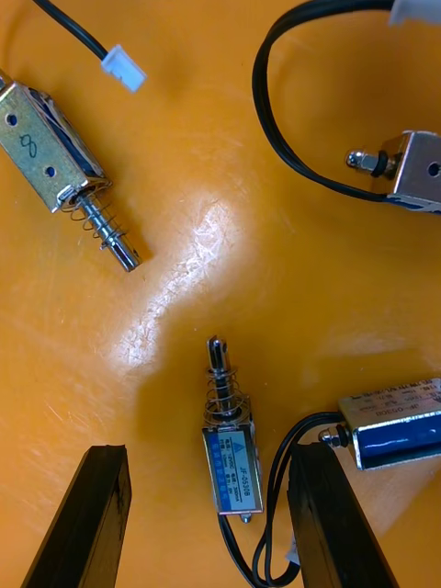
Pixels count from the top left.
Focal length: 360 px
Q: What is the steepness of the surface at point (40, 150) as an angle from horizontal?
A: 1 degree.
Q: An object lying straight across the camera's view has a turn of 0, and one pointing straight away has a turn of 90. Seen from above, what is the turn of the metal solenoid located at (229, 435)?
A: 82 degrees.
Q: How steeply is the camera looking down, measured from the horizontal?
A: 75 degrees.
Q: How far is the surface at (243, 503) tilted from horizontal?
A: 2 degrees.
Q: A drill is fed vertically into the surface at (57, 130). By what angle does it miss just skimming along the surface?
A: 5 degrees.
